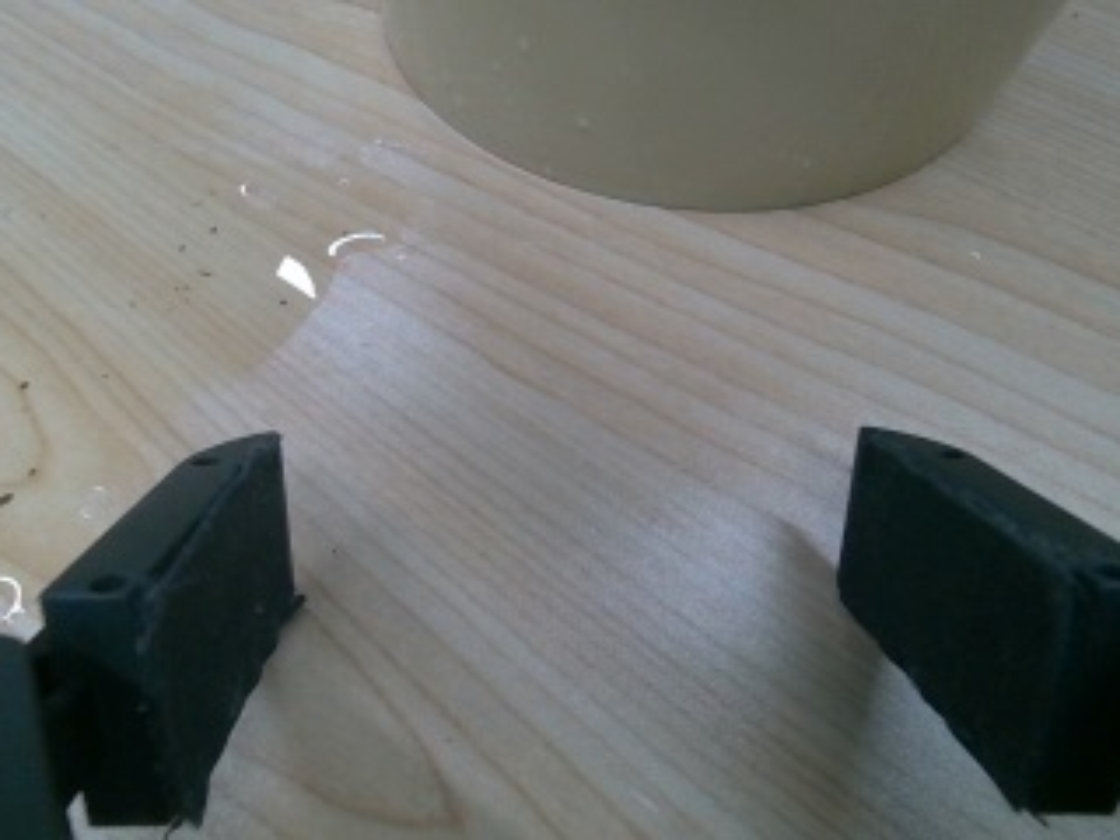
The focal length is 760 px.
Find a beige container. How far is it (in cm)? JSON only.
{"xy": [677, 103], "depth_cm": 11.9}
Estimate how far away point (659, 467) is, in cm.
11.3
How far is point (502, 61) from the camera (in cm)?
12.7
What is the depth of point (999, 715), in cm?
6.6
